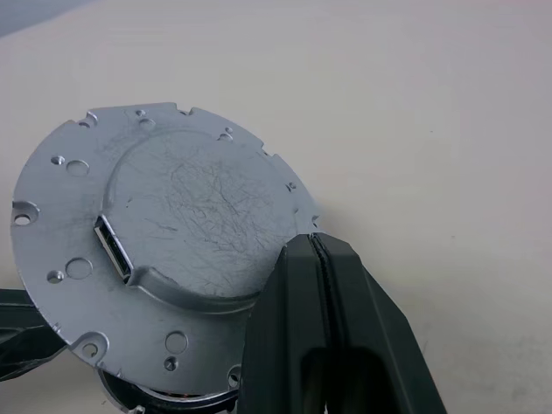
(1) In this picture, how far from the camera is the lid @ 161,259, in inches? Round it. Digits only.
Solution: 3
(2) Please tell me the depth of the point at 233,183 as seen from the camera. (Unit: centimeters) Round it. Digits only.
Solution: 11
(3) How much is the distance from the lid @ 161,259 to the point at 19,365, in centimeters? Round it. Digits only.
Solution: 9
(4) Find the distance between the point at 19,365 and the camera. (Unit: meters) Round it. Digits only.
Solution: 0.12
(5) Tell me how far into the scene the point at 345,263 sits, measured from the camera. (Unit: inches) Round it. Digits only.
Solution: 3
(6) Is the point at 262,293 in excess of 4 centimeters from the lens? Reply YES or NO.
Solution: YES
